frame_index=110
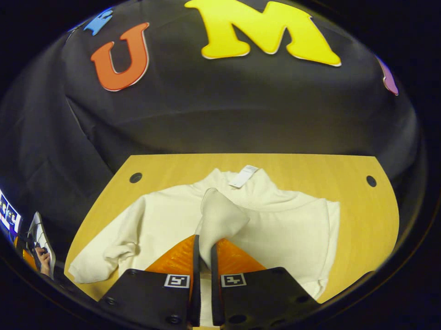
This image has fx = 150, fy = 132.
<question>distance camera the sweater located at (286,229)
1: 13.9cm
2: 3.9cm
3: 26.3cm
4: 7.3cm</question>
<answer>3</answer>
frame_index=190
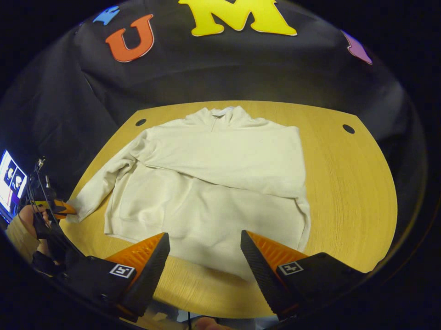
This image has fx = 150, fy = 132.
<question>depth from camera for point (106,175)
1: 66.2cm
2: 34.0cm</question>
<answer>2</answer>
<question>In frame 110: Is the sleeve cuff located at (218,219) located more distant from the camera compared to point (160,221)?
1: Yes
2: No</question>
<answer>2</answer>
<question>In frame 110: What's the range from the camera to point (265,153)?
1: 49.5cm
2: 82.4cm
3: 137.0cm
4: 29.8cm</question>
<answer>1</answer>
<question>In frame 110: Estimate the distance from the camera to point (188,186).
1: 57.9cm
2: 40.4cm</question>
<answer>2</answer>
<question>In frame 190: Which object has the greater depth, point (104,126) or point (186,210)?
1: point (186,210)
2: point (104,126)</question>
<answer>2</answer>
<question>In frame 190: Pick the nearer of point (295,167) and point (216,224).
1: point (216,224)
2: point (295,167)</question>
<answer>1</answer>
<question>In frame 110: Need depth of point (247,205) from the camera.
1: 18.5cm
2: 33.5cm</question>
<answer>2</answer>
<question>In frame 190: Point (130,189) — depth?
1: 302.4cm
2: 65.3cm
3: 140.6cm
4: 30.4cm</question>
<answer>4</answer>
